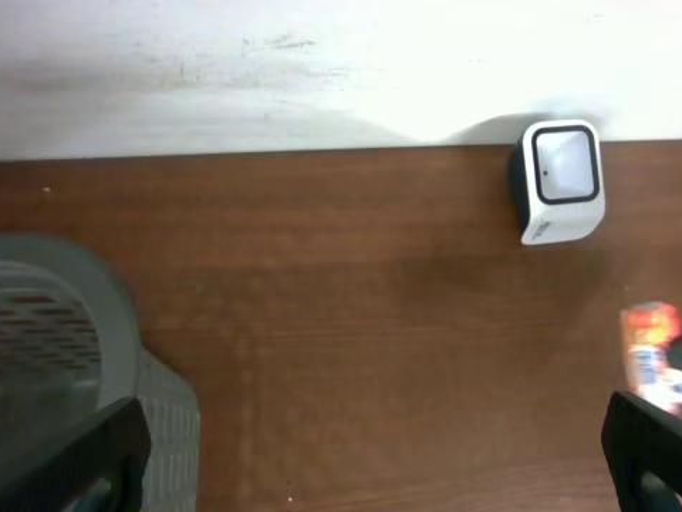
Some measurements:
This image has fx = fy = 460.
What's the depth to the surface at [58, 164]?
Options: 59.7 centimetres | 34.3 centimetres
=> 59.7 centimetres
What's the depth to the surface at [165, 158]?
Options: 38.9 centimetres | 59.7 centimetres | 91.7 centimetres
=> 59.7 centimetres
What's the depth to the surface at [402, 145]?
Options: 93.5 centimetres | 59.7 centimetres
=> 59.7 centimetres
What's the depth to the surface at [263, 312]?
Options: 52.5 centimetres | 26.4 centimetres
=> 52.5 centimetres
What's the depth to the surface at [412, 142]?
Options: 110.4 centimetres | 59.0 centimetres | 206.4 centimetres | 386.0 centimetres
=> 59.0 centimetres
